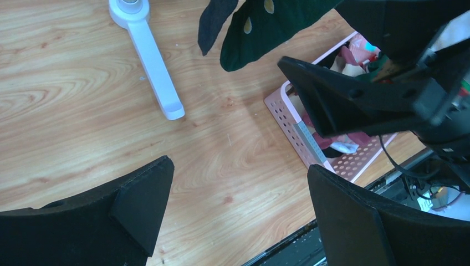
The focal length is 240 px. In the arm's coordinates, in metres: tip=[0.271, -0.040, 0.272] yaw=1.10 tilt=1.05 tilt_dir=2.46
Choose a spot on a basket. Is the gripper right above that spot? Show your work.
Basket: pixel (348, 165)
Where the gripper would land: (185, 166)
Gap right in the image ≈ 0.294 m
Gap up in the image ≈ 0.006 m
Image right, in the arm's axes = (cos(yaw), sin(yaw)) = (cos(1.10), sin(1.10)) = (0.454, 0.891)
Image up, in the arm's axes = (-sin(yaw), cos(yaw)) = (-0.891, 0.454)
Move = gap right * image right + gap up * image up = 0.294 * (0.454, 0.891) + 0.006 * (-0.891, 0.454) = (0.128, 0.265) m
Goal = tip + move = (0.271, -0.040) + (0.128, 0.265) = (0.399, 0.225) m
Length of the move = sqrt(0.128^2 + 0.265^2) = 0.294 m
Lined up (within 0.02 m)? 0.294 >= 0.02, so no
